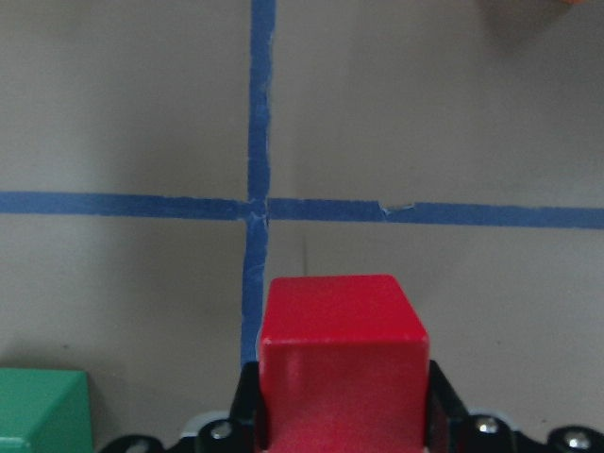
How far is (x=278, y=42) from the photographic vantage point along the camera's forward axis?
0.18 metres

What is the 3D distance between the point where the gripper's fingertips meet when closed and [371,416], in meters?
0.03

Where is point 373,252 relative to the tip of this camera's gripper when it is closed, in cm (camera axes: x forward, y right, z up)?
(4.2, 1.9, 4.6)

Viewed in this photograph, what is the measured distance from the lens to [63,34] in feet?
0.58

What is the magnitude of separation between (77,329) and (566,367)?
0.24m

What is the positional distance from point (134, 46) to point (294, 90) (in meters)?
0.07

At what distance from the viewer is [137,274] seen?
200mm

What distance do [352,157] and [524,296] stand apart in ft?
0.35

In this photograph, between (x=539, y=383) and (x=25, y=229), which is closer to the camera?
(x=25, y=229)

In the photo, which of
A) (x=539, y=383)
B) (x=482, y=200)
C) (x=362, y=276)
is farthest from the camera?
(x=539, y=383)

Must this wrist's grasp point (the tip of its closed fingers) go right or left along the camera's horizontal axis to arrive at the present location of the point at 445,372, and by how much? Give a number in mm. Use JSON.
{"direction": "right", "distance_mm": 58}

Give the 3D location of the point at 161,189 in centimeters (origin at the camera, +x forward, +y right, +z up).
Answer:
(19.2, -6.2, 1.7)

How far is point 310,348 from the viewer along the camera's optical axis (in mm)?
130

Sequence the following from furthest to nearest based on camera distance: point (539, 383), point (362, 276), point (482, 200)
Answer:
point (539, 383) > point (482, 200) > point (362, 276)

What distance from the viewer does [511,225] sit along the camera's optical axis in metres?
0.20

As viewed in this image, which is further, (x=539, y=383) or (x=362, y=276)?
(x=539, y=383)

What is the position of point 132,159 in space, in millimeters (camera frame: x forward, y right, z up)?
(188, -74, 29)

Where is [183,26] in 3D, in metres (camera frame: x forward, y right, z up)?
(0.177, -0.049, 0.081)

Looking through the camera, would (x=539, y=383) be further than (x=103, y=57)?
Yes

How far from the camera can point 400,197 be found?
197mm

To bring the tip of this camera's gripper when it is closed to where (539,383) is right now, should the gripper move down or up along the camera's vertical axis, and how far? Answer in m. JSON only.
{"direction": "down", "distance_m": 0.021}

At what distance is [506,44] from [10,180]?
0.718 ft

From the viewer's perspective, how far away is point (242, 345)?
21.0 cm

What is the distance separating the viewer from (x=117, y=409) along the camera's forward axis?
0.22m

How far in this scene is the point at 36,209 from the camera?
0.629ft

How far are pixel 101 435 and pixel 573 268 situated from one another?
24.5 cm

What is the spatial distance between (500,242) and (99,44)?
0.636 feet
